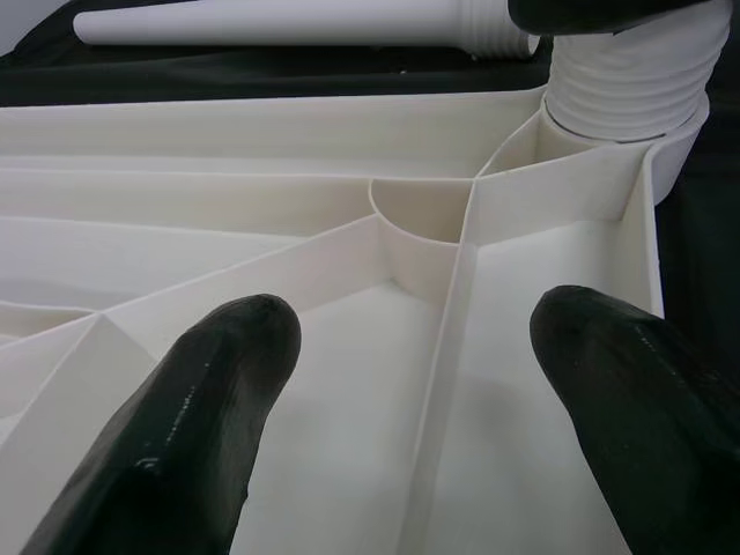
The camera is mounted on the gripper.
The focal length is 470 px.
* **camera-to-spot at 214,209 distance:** 20.4 cm
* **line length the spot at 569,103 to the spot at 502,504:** 12.7 cm
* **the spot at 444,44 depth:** 27.3 cm
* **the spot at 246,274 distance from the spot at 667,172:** 14.8 cm
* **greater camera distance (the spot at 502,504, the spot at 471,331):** the spot at 471,331
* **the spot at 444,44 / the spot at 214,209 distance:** 16.8 cm
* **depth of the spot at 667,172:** 16.1 cm
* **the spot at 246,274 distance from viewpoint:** 16.1 cm
